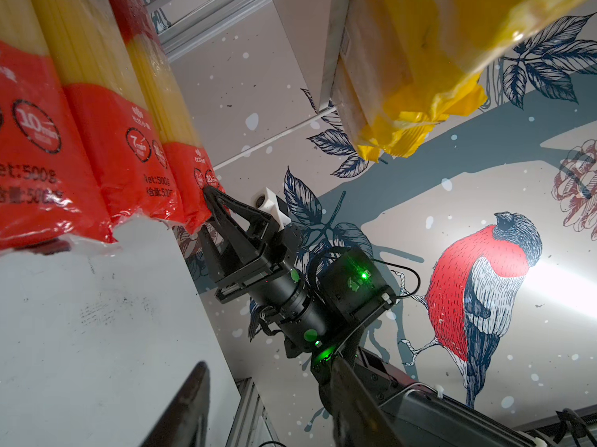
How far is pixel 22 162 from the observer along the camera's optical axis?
0.08 meters

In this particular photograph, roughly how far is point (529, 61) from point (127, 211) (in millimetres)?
705

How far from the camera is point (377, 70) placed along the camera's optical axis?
0.463 feet

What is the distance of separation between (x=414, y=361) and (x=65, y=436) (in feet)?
1.97

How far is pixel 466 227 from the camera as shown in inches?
22.32

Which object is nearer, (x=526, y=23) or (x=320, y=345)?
(x=526, y=23)

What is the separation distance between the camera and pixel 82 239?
112 millimetres

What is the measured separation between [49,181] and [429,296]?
24.87 inches

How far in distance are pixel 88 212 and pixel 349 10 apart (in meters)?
0.17

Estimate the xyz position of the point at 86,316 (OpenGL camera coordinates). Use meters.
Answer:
(-0.240, -0.098, -0.277)

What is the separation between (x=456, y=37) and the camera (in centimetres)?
8.3

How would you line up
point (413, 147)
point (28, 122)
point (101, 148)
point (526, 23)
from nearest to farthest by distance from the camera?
point (526, 23) < point (28, 122) < point (101, 148) < point (413, 147)

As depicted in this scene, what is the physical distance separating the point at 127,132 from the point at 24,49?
0.181 feet

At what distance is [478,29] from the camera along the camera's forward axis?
7.6cm

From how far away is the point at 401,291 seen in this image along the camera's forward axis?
23.09 inches

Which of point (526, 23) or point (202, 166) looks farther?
point (202, 166)

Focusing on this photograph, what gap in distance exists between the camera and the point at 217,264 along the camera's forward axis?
0.863 feet

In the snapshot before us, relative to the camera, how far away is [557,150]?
54.6 centimetres

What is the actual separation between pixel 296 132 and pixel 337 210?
0.18 metres

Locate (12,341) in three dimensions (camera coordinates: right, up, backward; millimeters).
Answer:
(-244, -94, -201)

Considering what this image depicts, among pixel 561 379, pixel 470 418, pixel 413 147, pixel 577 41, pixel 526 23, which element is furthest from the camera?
pixel 561 379

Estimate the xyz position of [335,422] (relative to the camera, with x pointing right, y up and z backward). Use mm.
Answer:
(12, -61, -90)

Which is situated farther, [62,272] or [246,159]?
[246,159]
